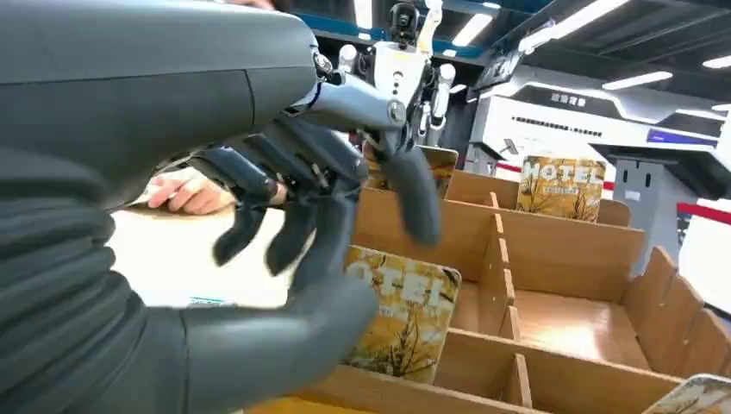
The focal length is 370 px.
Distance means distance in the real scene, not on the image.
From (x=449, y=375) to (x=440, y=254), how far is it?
0.295 feet

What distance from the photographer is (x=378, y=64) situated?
1.916 metres

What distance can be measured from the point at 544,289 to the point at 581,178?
0.077 metres

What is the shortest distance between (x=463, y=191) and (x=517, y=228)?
0.149 feet

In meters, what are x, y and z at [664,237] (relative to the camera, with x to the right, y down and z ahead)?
(0.953, 0.093, 1.187)

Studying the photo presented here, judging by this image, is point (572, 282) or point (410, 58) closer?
point (572, 282)

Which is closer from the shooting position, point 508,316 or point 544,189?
point 508,316

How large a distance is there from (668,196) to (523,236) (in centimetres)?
127.1

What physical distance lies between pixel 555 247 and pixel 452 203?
0.072 m

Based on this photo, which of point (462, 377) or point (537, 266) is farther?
point (537, 266)

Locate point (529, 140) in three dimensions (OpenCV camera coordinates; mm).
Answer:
(2440, -1062, 5663)

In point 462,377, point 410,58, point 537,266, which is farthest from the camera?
point 410,58

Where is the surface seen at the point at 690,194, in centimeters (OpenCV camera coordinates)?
(103.2, -4.7, 118.1)

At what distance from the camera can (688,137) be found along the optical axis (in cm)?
513.8

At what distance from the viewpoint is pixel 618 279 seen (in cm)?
23.3

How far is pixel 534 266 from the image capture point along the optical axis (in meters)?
0.235

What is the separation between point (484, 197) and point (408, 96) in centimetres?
177.6

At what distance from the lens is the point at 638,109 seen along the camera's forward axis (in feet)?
17.375

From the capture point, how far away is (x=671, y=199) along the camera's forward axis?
1.171 meters

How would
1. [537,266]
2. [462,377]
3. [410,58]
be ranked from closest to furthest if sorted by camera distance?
1. [462,377]
2. [537,266]
3. [410,58]

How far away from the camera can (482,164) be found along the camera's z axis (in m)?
3.284

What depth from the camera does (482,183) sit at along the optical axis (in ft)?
0.828

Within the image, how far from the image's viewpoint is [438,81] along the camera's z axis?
201.7 centimetres
